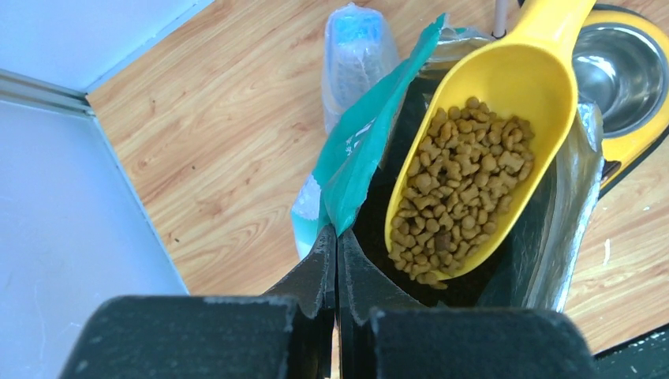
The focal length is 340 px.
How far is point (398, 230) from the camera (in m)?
0.170
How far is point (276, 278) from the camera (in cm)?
51.3
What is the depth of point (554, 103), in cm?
14.7
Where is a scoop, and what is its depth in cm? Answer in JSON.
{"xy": [517, 73], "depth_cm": 14.7}
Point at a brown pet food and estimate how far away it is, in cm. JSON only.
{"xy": [472, 162], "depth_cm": 16.0}
